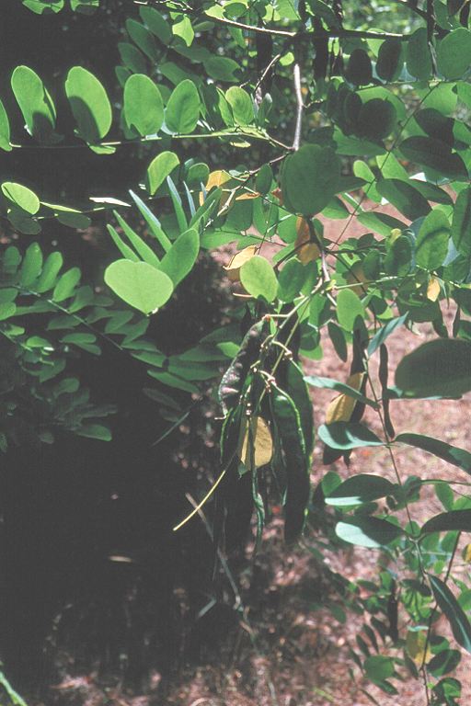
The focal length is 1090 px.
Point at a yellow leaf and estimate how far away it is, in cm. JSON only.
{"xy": [258, 443], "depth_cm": 54.8}
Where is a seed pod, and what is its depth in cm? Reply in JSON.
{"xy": [292, 462], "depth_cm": 54.3}
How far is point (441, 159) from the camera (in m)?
0.691
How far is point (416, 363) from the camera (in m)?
0.497
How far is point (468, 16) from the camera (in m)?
0.775
